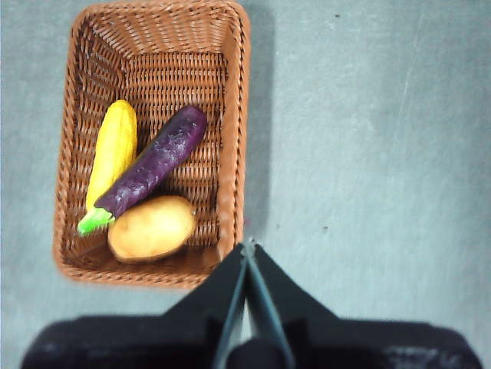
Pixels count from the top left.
**If I drew a straight line from the purple eggplant near 154,163 to the basket near 231,154, how long would it be? A rough figure will do.**
3 inches

**The orange-brown potato near 151,227 to the yellow corn cob near 112,151, how far? A rough figure will do.**
4 inches

**Please report the distance between the lens and the basket near 231,154. A rough figure will do.**
13 inches

**Roughly how long would you say the purple eggplant near 154,163 is? A rough figure will do.**
6 inches

**With the gripper opened to 0.59 inches, will the purple eggplant near 154,163 fit between the fingers? Write 1 for yes and 0 for no.**
0

